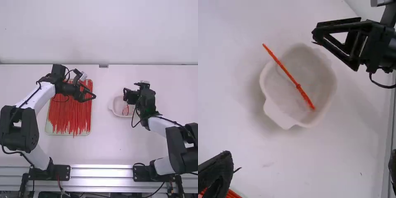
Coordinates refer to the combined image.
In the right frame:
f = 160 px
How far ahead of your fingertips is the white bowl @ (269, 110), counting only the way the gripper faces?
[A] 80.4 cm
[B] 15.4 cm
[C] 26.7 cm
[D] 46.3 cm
[B] 15.4 cm
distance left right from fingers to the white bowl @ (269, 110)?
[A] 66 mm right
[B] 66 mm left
[B] 66 mm left
